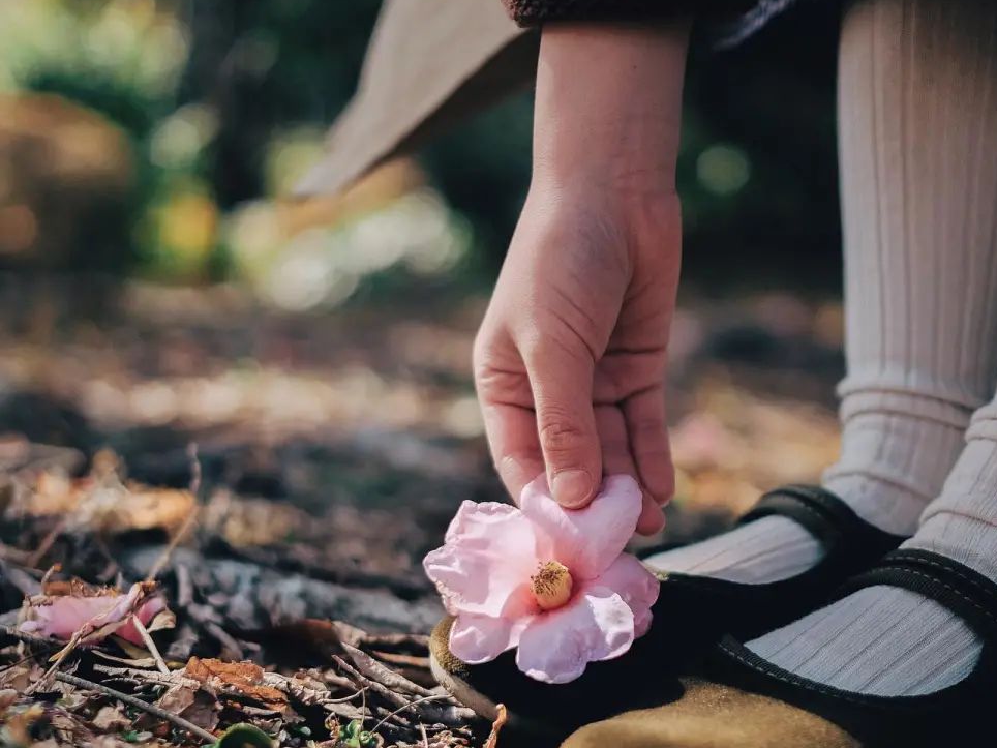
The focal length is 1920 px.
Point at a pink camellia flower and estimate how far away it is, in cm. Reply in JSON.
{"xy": [546, 579], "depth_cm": 71.1}
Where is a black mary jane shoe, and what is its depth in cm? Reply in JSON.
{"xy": [669, 628], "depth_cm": 74.8}
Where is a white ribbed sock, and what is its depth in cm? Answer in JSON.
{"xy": [928, 235], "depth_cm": 84.6}
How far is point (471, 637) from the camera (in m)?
0.709
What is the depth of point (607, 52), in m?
0.722
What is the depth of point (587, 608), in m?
0.704
